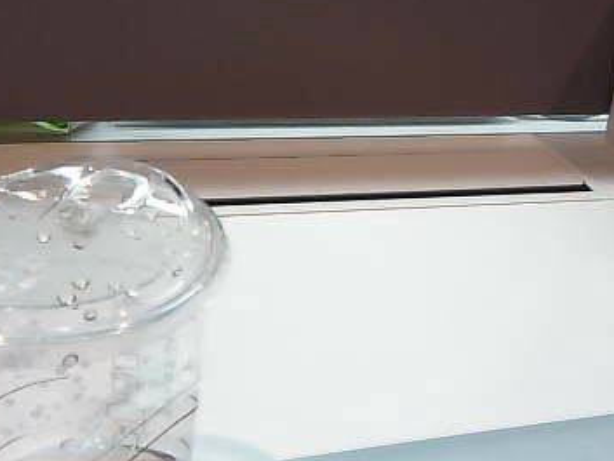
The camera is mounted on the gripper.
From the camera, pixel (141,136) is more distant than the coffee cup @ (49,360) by 50 cm.
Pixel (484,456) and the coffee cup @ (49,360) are 20 cm apart.
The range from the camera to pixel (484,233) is 56 cm.
